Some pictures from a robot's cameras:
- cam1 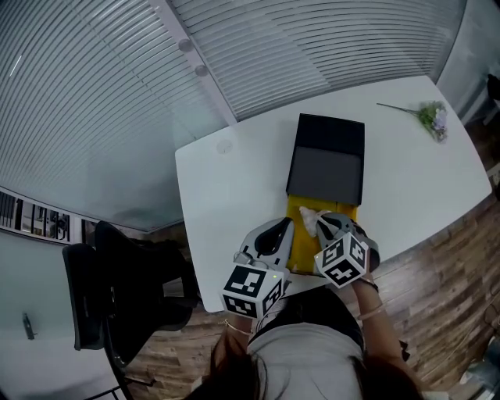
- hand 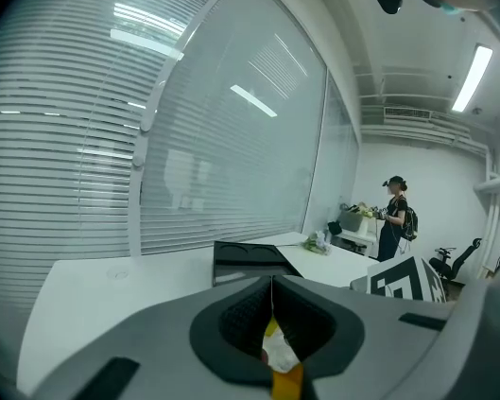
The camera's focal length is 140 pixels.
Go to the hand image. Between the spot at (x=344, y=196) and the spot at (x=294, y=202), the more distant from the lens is the spot at (x=344, y=196).
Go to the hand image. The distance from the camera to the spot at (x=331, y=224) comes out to 150 centimetres.
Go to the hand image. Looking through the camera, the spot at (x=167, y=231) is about 44 centimetres away.
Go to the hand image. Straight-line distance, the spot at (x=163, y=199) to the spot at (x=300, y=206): 86 centimetres.
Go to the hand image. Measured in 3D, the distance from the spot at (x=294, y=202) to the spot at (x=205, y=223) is 62 centimetres.
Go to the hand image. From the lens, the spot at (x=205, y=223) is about 53 centimetres away.
